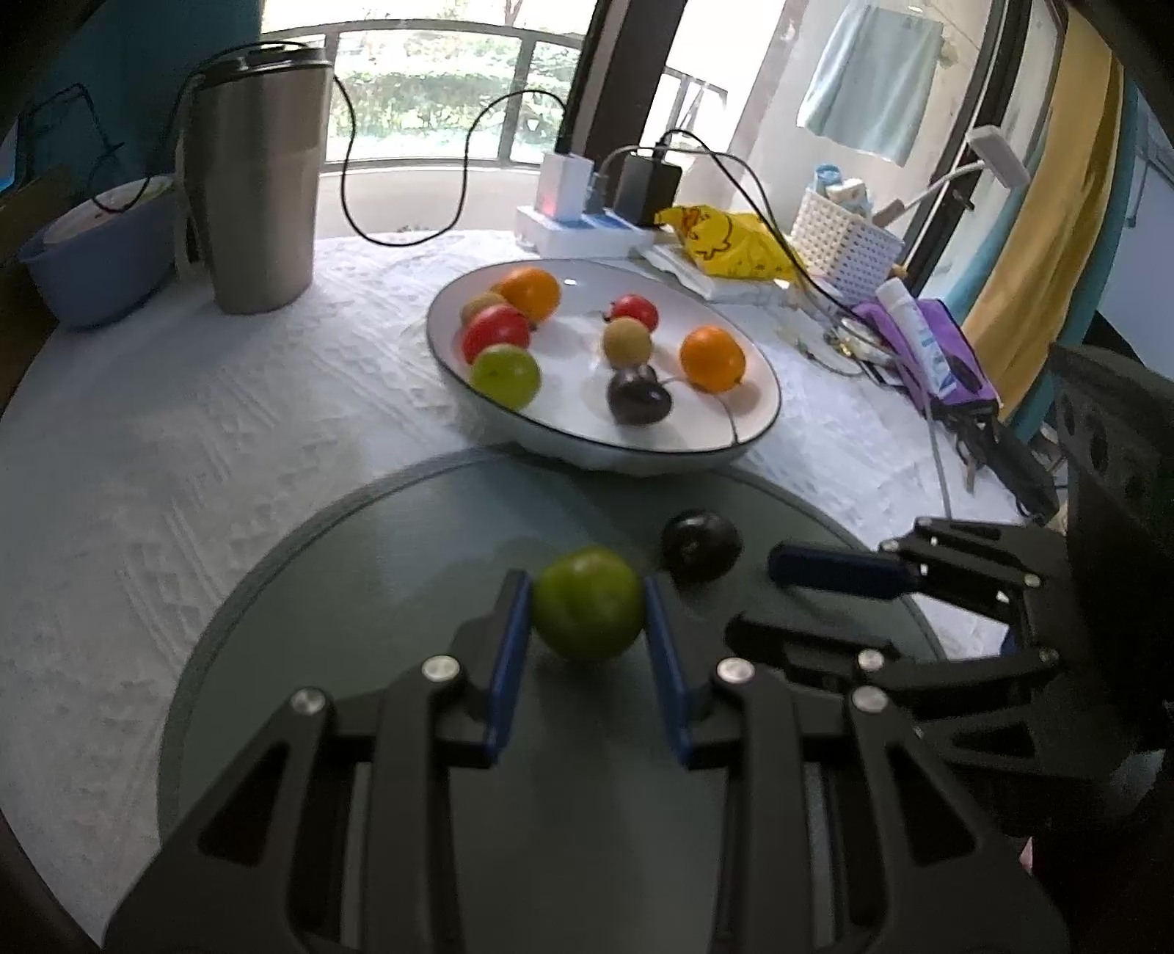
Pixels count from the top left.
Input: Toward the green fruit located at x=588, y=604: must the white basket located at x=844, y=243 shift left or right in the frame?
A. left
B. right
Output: A.
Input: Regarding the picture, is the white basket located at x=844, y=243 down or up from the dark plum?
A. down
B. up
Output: B.
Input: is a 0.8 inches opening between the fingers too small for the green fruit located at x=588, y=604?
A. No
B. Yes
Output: B.
